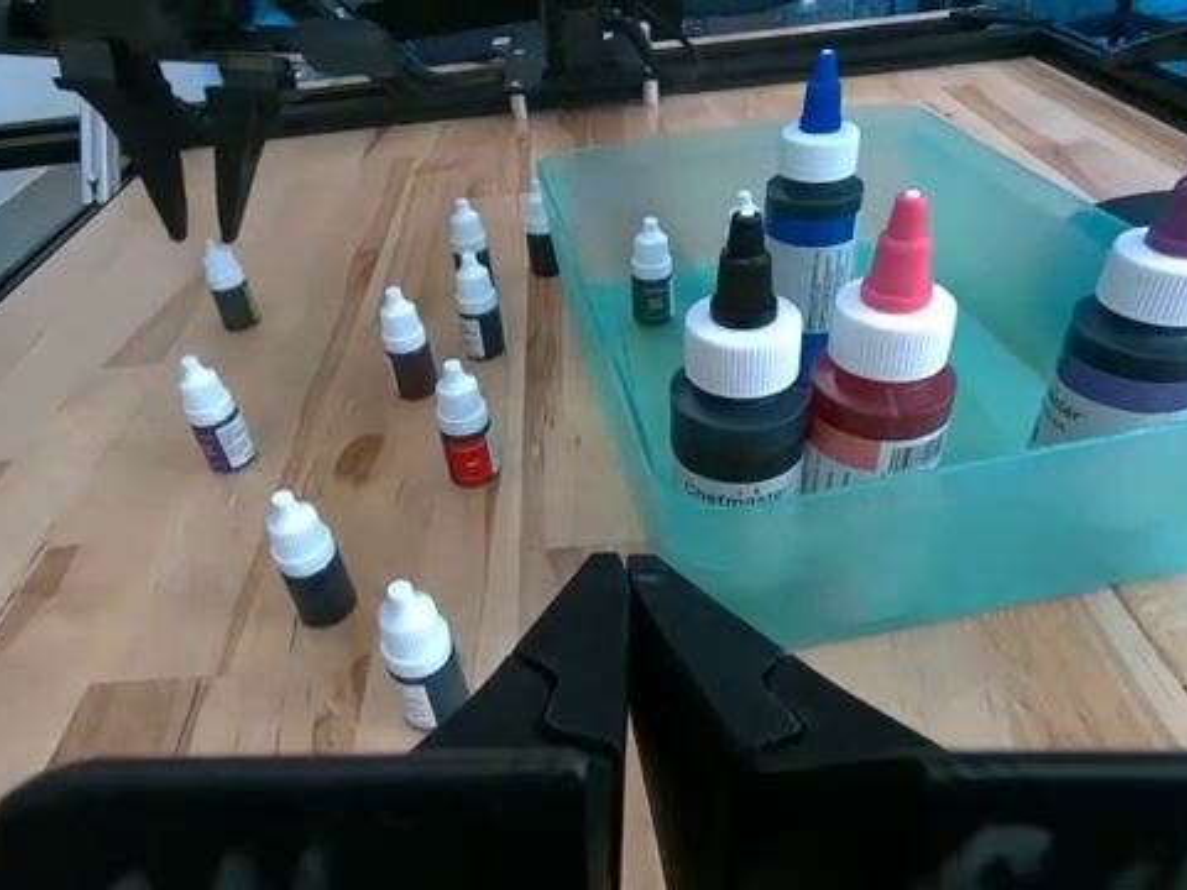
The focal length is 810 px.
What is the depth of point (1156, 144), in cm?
47.5
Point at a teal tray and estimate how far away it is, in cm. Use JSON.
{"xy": [1017, 527], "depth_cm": 20.5}
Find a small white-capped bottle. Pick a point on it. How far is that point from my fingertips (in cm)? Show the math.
Where the fingertips would meet: pixel (629, 587), depth ≈ 10.9 cm
Small white-capped bottle: pixel (419, 639), depth ≈ 20.1 cm
Ahead = object depth - fingertip depth = 20.1 - 10.9 = 9.2 cm
Right of the fingertips ≈ -4.3 cm
Down from the fingertips ≈ 2.9 cm
Total distance = √(ahead² + right² + down²) = √(9.2² + (-4.3)² + 2.9²) = 10.6 cm
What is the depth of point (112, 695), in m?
0.239
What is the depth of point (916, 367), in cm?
18.5
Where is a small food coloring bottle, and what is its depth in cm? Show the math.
Pixel: (884, 381)
Edges: (828, 339), (951, 346)
Size in pixels = √((951 - 828)² + (346 - 339)²) = 123 px
Actual size ≈ 2.8 cm
Depth = focal length × actual size / size in pixels = 810 × 2.8 / 123 = 18.4 cm
